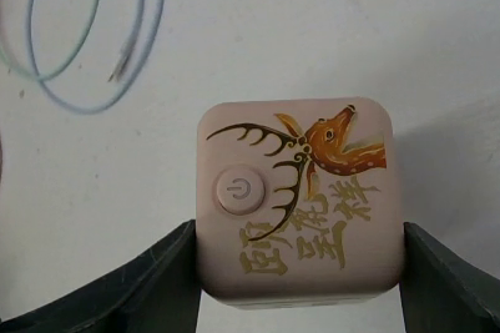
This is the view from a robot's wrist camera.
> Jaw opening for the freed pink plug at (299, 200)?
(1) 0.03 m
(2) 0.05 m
2
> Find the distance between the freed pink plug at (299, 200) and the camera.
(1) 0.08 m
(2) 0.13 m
2
